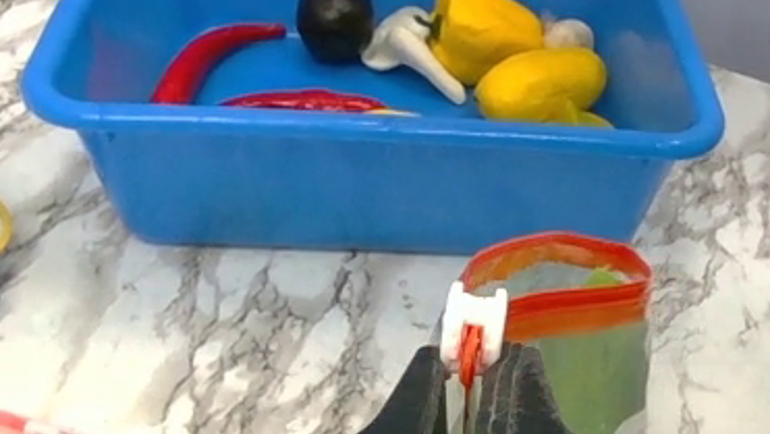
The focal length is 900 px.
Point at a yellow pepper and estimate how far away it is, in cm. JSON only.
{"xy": [488, 30], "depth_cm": 68.6}
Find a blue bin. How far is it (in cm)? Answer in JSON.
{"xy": [441, 181], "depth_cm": 53.1}
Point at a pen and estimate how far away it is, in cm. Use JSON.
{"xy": [36, 430], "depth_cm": 46.0}
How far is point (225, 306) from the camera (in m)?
0.542
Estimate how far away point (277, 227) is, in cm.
55.9
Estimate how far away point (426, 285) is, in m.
0.576
